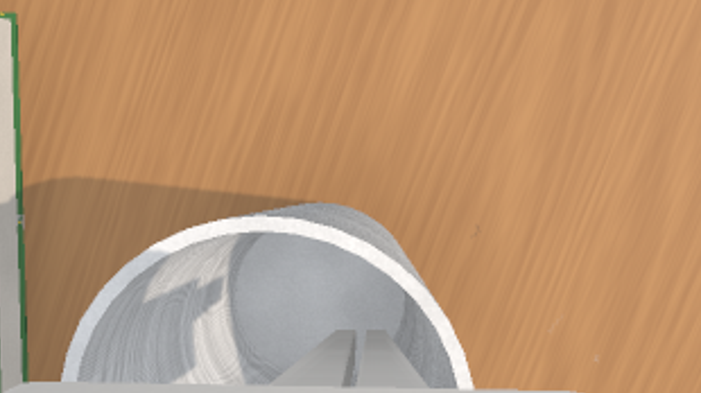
Is it the case that pixel (396,188) is closer to the camera than pixel (159,303)? Format: JSON
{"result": false}

How far does the camera sit from pixel (73,114)? (in inches) Format: JSON
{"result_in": 9.4}

Which is more close to camera, pixel (193,301) or pixel (148,224)? Format: JSON
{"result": "pixel (193,301)"}

From this vantage point, how far off is pixel (439,231)? (in inches) Format: JSON
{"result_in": 9.2}

How far away does pixel (387,132) sit from the point where this was shot? (in inches) Format: JSON
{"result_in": 9.1}

Give the 3D distance separating pixel (159,303) and pixel (439,231). (in inches) Format: JSON
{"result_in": 3.5}

